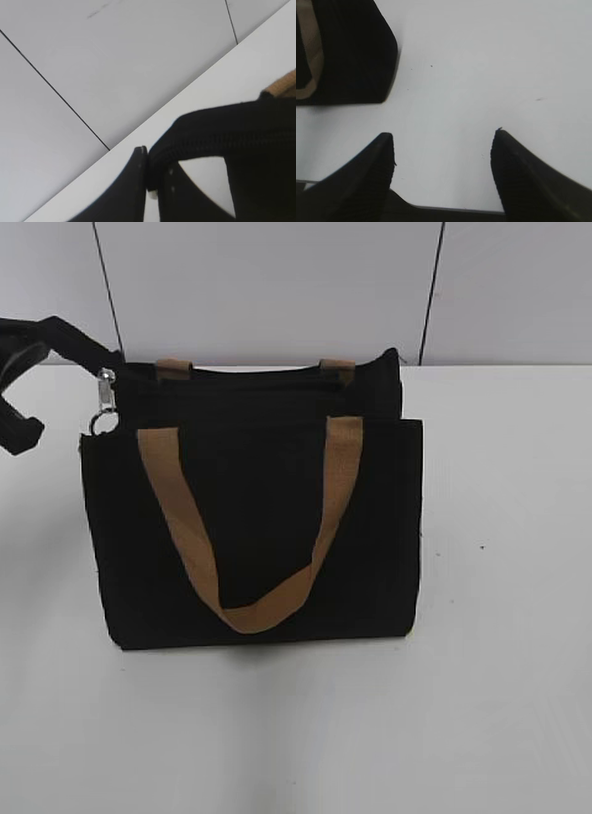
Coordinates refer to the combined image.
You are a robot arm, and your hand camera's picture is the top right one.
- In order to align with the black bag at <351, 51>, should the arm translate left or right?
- left
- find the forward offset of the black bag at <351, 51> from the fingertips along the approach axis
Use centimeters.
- 24.3 centimeters
